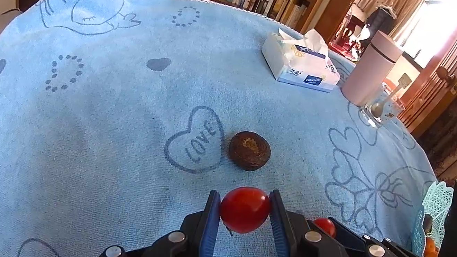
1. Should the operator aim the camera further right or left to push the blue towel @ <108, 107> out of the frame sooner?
Right
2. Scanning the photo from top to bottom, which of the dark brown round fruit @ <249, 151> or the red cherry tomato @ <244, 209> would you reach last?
The red cherry tomato
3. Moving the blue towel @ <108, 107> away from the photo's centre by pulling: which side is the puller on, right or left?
Left
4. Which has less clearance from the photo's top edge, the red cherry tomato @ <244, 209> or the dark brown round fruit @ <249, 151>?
The dark brown round fruit
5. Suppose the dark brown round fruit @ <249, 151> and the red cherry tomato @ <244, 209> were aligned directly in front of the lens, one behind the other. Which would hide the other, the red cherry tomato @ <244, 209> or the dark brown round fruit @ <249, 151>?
The red cherry tomato
